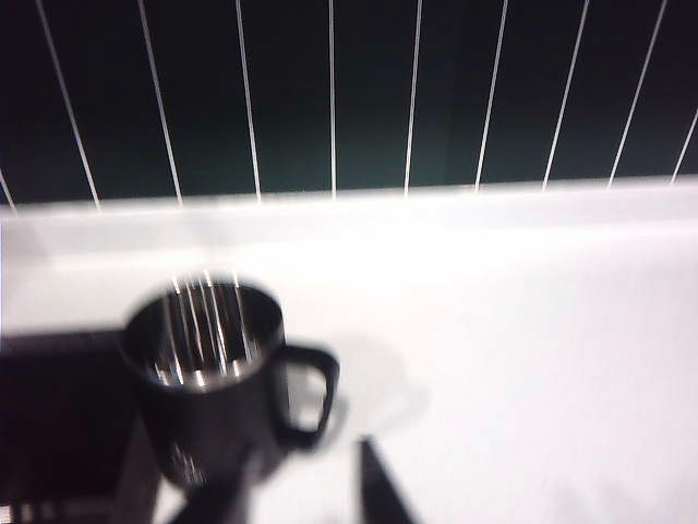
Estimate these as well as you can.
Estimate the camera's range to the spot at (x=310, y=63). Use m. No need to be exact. Estimated at 0.44 m.
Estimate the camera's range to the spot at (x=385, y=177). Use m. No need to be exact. Estimated at 0.50 m.
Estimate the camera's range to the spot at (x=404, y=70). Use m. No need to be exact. Estimated at 0.45 m.
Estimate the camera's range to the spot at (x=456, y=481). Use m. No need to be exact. Estimated at 0.31 m.
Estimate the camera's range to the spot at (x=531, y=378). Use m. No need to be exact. Estimated at 0.38 m.
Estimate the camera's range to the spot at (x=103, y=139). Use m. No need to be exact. Estimated at 0.45 m.
